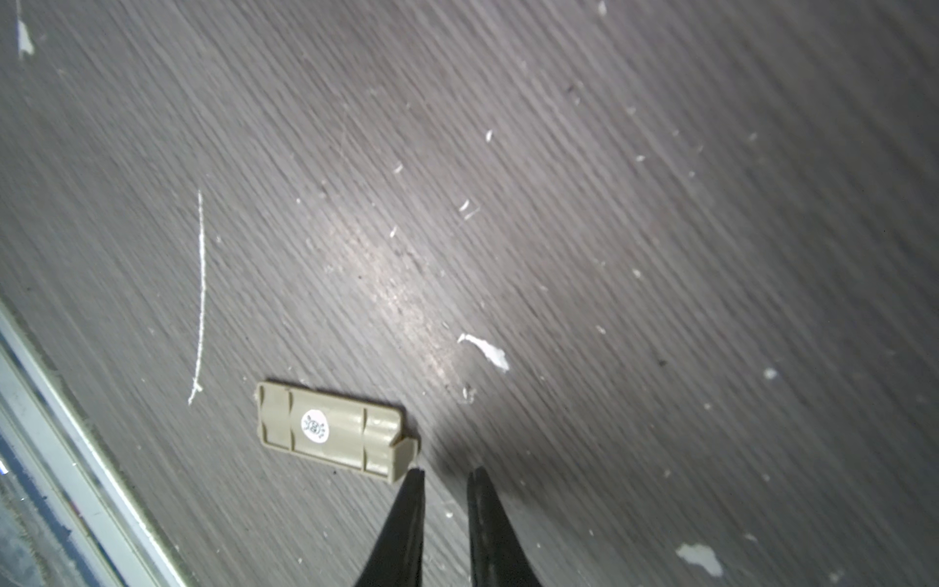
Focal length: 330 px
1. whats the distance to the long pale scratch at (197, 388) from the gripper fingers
0.106 m.
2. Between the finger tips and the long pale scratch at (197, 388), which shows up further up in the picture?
The long pale scratch at (197, 388).
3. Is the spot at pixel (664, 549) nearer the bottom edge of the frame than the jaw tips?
Yes.
